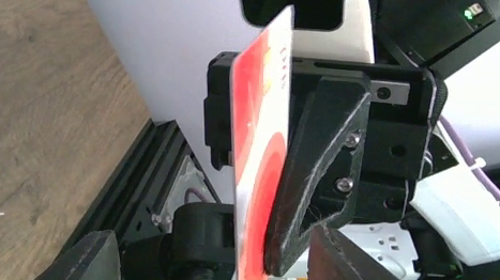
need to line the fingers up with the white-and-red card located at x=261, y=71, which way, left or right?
right

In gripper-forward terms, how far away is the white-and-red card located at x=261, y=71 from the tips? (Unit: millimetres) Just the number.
23

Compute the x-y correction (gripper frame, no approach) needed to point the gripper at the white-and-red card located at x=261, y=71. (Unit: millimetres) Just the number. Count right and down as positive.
(11, -36)

